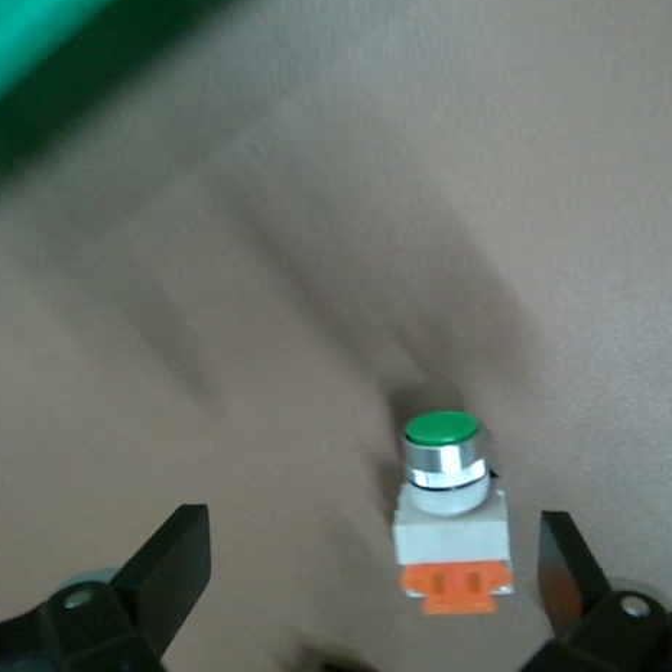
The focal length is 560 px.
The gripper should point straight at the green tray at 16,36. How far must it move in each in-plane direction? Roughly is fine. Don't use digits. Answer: Ten centimetres left; fifteen centimetres up
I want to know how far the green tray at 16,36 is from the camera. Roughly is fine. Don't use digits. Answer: Sixteen centimetres
